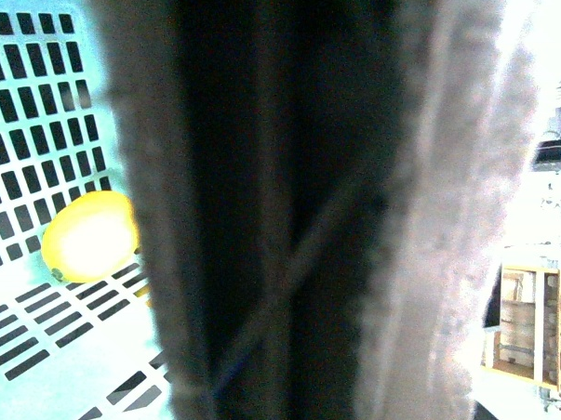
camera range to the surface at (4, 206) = 11 inches
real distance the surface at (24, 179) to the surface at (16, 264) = 3 inches
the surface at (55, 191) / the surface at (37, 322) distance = 4 inches
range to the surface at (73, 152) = 12 inches
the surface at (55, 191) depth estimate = 12 inches
